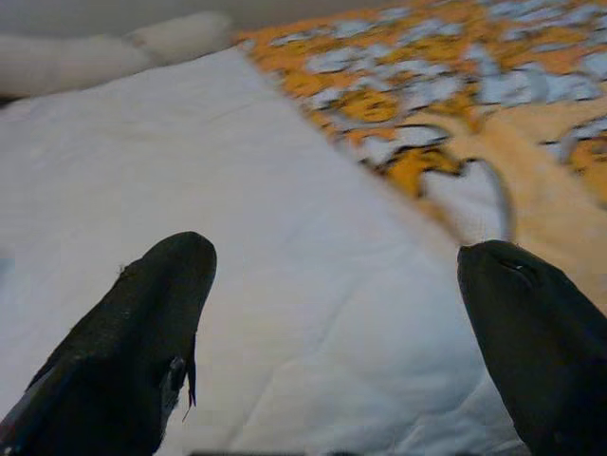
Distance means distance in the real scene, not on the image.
[request] need distance the spot at pixel (200,180) to the spot at pixel (156,85)
A rough figure will do.
[reply] 55 cm
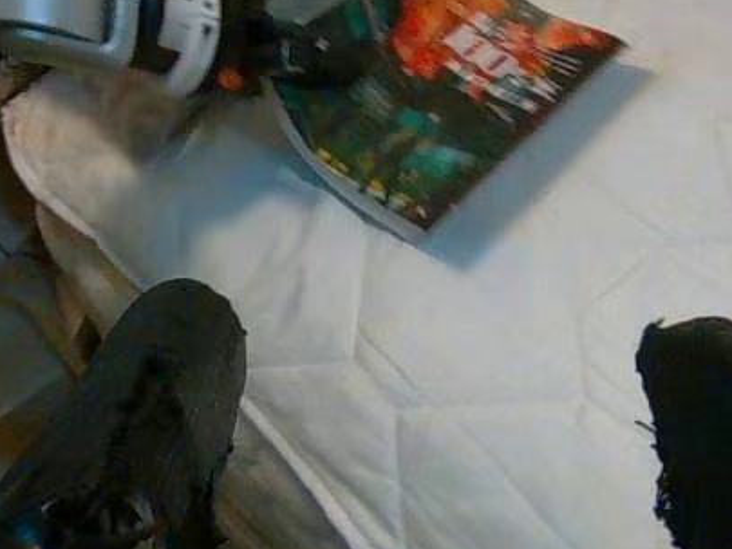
[request] need distance the spot at pixel (693,33) to the spot at pixel (353,58)
A rough figure will do.
[reply] 22 cm
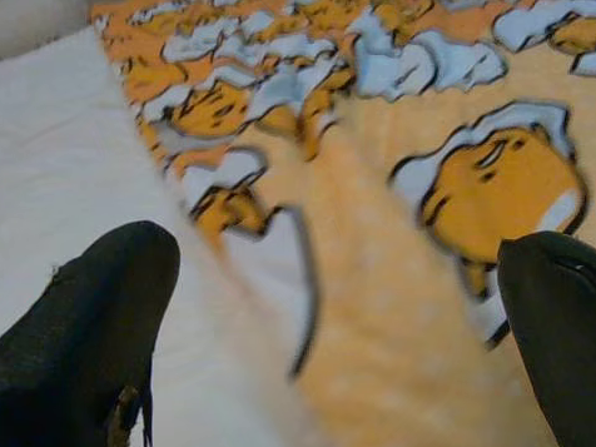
[request] need distance the spot at pixel (437,147) to the spot at pixel (565,30)
A rough figure will do.
[reply] 25 cm
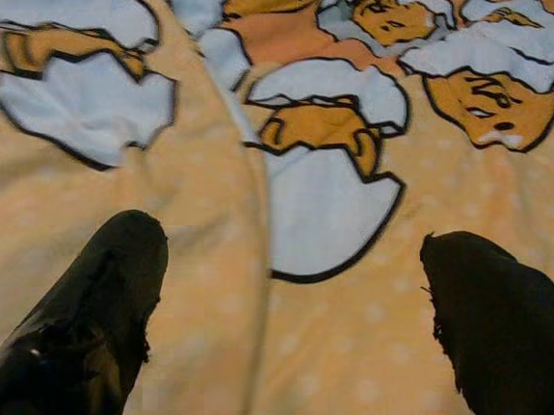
[request] need distance the spot at pixel (404,84) to the spot at pixel (30,78)
A rough figure will do.
[reply] 30 cm
